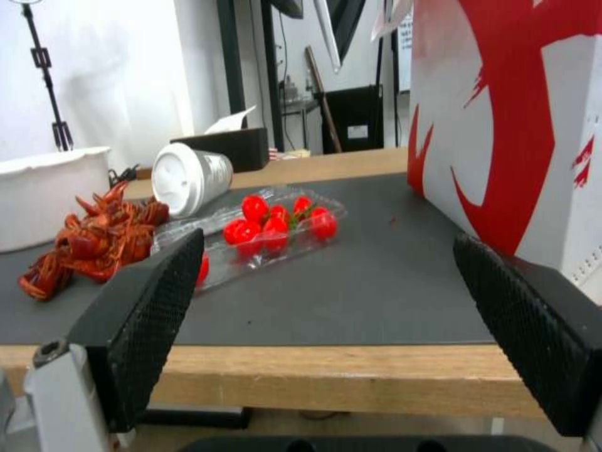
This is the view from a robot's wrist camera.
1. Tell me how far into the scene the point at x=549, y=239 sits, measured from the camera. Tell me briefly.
I'd estimate 19.9 centimeters.
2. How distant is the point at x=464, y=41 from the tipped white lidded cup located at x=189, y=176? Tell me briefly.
They're about 37.4 centimeters apart.
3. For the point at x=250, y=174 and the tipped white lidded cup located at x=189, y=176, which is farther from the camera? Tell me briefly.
The more distant is the point at x=250, y=174.
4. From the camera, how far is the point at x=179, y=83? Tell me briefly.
83.8 centimeters or so.
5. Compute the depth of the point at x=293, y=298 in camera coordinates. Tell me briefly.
Somewhere near 26.8 centimeters.
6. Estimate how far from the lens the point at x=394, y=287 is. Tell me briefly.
Around 26.0 centimeters.
